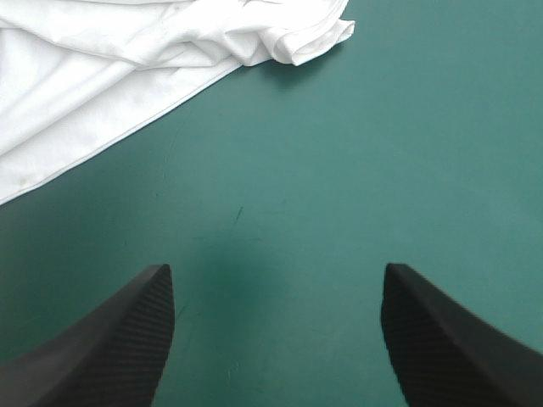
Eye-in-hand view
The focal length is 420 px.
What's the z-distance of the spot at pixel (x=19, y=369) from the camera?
The spot at pixel (x=19, y=369) sits about 7.0 cm away.
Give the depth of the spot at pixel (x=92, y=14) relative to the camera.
About 34.3 cm from the camera.
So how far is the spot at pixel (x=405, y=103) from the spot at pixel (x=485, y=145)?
Estimated: 7.7 cm.
